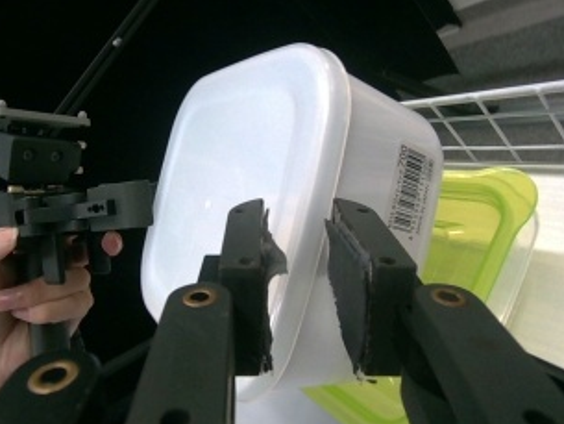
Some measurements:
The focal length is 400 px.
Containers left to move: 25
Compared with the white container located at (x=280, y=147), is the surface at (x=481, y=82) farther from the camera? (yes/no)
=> yes
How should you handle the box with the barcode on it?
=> Grip it gently, keeping the lid on.
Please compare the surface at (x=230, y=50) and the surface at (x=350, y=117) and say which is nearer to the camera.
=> the surface at (x=350, y=117)
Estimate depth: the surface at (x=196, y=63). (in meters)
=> 1.184 meters
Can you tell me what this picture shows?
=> My black gripper jaws are around the edge of a white lidded plastic container, with a yellow-green lidded one behind it, a white wire rack to the right and a hand on the left.
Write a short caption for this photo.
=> A black gripper reaches around a white plastic container beside a wire rack.
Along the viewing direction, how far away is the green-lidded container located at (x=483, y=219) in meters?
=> 0.163 meters
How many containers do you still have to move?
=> I still have 25 containers to move.
